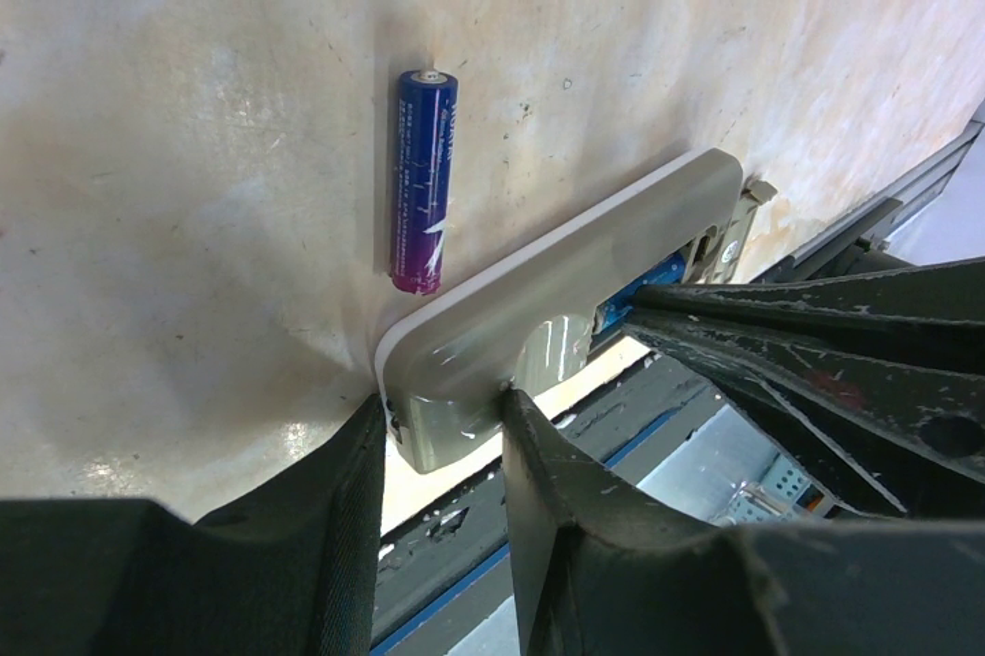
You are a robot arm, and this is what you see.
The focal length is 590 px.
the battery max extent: 4 cm.
